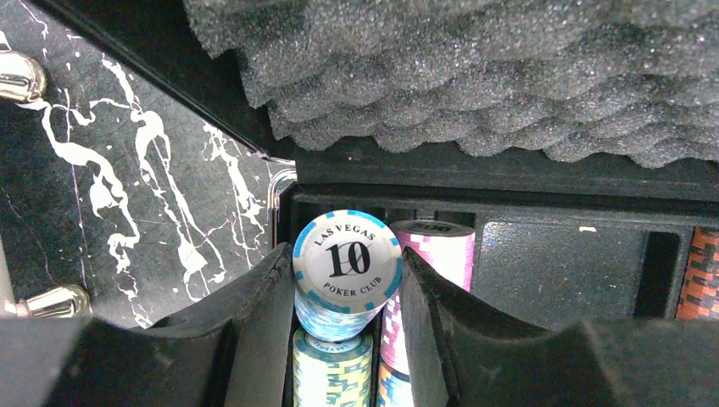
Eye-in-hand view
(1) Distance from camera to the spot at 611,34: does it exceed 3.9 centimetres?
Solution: Yes
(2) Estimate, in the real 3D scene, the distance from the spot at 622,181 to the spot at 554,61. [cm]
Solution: About 10.2 centimetres
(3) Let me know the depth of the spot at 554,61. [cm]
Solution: About 8.2 centimetres
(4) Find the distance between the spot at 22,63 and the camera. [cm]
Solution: About 18.3 centimetres
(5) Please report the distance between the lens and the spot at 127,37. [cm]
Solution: About 6.0 centimetres
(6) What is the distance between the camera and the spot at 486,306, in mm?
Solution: About 83 millimetres
